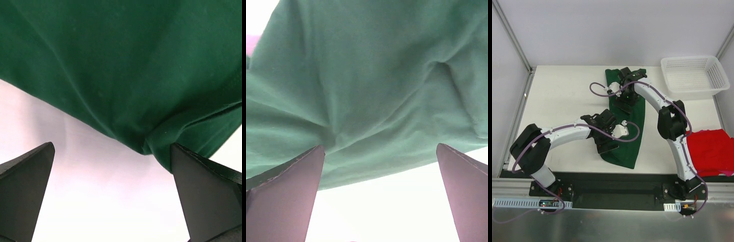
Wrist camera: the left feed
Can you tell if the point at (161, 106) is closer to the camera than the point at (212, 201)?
no
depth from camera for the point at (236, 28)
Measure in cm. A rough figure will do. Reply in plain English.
Depth: 12 cm.
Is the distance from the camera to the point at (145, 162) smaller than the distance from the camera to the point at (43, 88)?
no
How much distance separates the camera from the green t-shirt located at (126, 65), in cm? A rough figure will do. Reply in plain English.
Depth: 13 cm.
